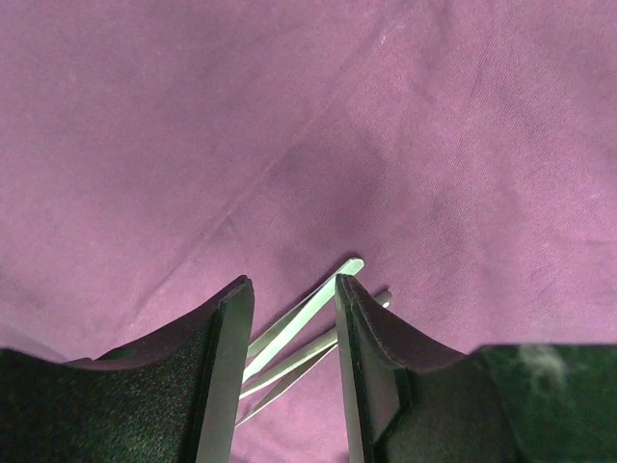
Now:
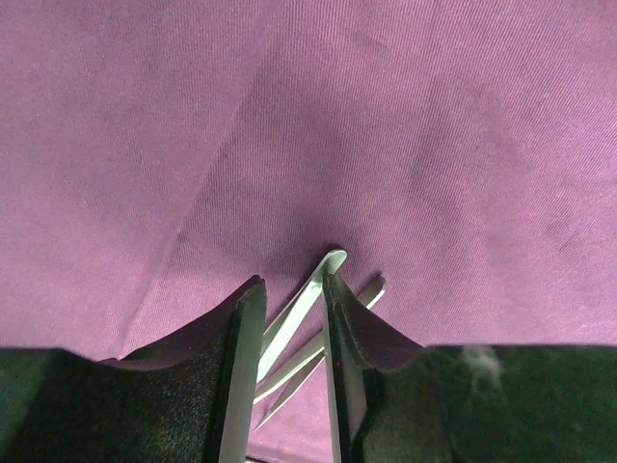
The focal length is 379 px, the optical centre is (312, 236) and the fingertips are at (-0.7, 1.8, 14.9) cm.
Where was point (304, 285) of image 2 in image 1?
[320, 285]
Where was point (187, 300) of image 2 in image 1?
[210, 282]
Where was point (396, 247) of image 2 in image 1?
[406, 266]
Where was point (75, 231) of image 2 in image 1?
[134, 197]
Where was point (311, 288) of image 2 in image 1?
[326, 289]
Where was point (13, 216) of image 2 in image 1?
[85, 172]
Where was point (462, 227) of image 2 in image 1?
[464, 257]
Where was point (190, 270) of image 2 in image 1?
[224, 253]
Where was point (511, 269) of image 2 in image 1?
[496, 304]
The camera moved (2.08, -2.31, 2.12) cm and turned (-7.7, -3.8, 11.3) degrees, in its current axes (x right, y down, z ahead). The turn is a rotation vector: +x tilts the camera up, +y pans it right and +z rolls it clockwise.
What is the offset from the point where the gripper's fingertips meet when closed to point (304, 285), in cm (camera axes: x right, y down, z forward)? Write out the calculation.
Match in image 1: (320, 285)
Lens distortion: small
Corrected for the turn = (320, 285) rotated by (7.7, 3.8, -11.3) degrees = (349, 229)
Shift in y = 229 - 285 = -56 px
Pixels from centre = 229 - 236 = -7 px
Depth = (focal length * move down - pixels from centre * move ahead) / shift = (379 * (-2.31) - (-7) * 2.12) / (-56) = (-875.49 - (-14.84)) / (-56) = -860.65 / (-56) = 15.4 cm
Right of the camera = (x - centre x) * depth / focal length = (304 - 312) * 15.4 / 379 = -0.3 cm
Down from the camera = (y - centre y) * depth / focal length = (285 - 236) * 15.4 / 379 = 2.0 cm
Offset = (right, down, depth) - fingertips = (-0.3, 2.0, 15.4) - (-0.7, 1.8, 14.9) = (0.4, 0.2, 0.5) cm
Would the fingertips close on that exact spot? yes
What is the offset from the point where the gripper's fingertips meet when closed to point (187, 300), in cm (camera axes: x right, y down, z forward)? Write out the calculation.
Match in image 1: (210, 282)
Lens distortion: small
Corrected for the turn = (210, 282) rotated by (7.7, 3.8, -11.3) degrees = (243, 247)
Shift in x = 243 - 187 = 56 px
Pixels from centre = 243 - 312 = -69 px
Depth = (focal length * move right - pixels from centre * move ahead) / shift = (379 * 2.08 - (-69) * 2.12) / 56 = (788.32 - (-146.28)) / 56 = 934.6 / 56 = 16.7 cm
Right of the camera = (x - centre x) * depth / focal length = (187 - 312) * 16.7 / 379 = -5.5 cm
Down from the camera = (y - centre y) * depth / focal length = (300 - 236) * 16.7 / 379 = 2.8 cm
Offset = (right, down, depth) - fingertips = (-5.5, 2.8, 16.7) - (-0.7, 1.8, 14.9) = (-4.8, 1.0, 1.8) cm
Would the fingertips close on that exact spot? no
